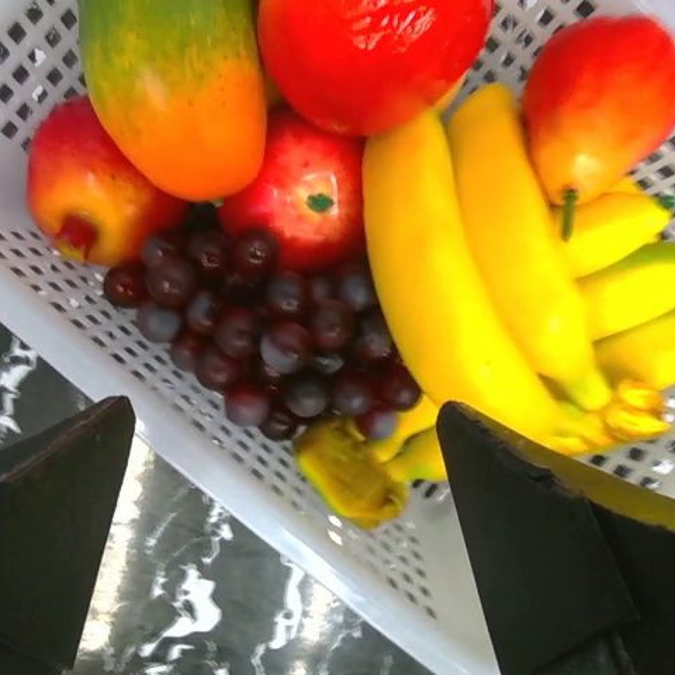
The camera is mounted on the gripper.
Q1. If something were placed exactly halfway between the orange-red fruit near x=605, y=97 and the red fruit near x=92, y=203, would it appear to the left of the orange-red fruit near x=605, y=97?
A1. yes

Q2. Which way should the wrist camera pan, left or right, to bring the red fruit near x=92, y=203 to the middle of the image?
A2. left

Q3. With image rows numbered from the top starting at zero, is the row number of the red fruit near x=92, y=203 smaller than that of the orange-red fruit near x=605, y=97?
A3. no

Q4. After rotating the image 180 degrees, would the orange-red fruit near x=605, y=97 be shown lower than the red fruit near x=92, y=203?
A4. yes

